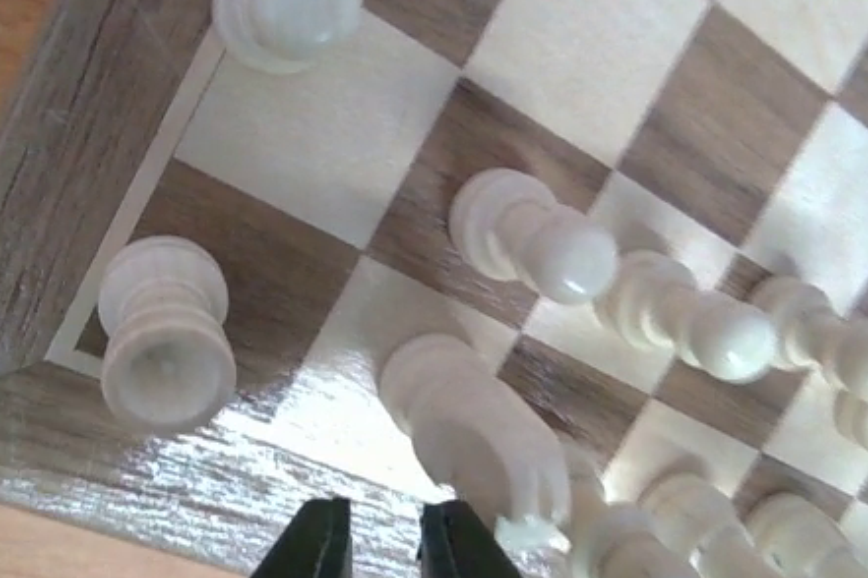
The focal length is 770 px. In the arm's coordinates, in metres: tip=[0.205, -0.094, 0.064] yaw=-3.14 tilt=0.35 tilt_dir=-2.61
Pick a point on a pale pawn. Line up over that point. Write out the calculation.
Pale pawn: pixel (863, 358)
Where the gripper would land: (333, 443)
Error right in the image ≈ 0.077 m
Error up in the image ≈ 0.014 m
Image right, in the arm's axes = (cos(yaw), sin(yaw)) = (cos(-3.14), sin(-3.14)) = (-1.000, -0.002)
Image up, in the arm's axes = (-sin(yaw), cos(yaw)) = (0.002, -1.000)
Move = error right * image right + error up * image up = 0.077 * (-1.000, -0.002) + 0.014 * (0.002, -1.000) = (-0.077, -0.014) m
Goal = tip + move = (0.205, -0.094) + (-0.077, -0.014) = (0.128, -0.108) m
Distance to move = sqrt((-0.077)^2 + (-0.014)^2) = 0.078 m
Lined up already (within 0.02 m)? 0.078 >= 0.02, so no
